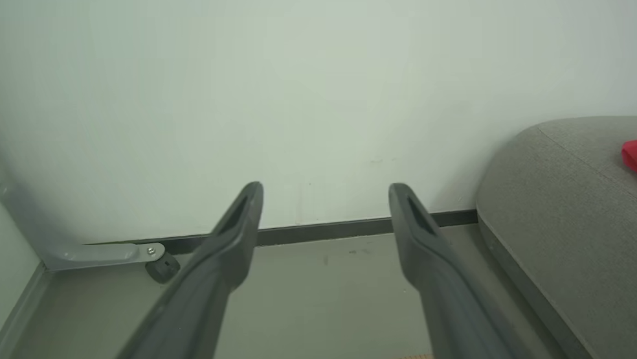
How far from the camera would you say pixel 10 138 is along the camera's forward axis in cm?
45.9

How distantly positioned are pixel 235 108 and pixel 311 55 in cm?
14.7

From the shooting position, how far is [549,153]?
511 millimetres

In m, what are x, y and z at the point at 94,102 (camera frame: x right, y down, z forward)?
(-0.330, -0.112, 0.454)

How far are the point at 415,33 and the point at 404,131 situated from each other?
178 mm

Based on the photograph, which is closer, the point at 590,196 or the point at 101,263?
the point at 590,196

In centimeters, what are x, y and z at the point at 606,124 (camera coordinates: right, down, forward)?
(51.5, -9.6, 52.8)

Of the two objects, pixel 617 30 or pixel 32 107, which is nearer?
pixel 32 107

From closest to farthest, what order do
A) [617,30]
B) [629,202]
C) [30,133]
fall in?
[629,202] → [30,133] → [617,30]

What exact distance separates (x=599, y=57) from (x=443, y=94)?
326mm

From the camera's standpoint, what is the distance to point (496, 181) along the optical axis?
0.617m

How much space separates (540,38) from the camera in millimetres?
516

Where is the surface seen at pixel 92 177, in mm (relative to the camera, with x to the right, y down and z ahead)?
(-380, -2, 527)

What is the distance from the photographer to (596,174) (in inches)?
17.54

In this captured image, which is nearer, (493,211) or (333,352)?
(333,352)

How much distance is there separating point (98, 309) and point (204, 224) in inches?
8.88

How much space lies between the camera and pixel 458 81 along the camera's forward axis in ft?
1.782

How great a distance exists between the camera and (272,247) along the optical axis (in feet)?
2.273

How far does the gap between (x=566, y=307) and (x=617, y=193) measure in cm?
19.3

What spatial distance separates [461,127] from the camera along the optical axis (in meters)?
0.607

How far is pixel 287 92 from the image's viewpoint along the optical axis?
1.645 feet

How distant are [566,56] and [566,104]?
4.48 inches

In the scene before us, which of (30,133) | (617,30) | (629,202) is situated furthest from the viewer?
(617,30)
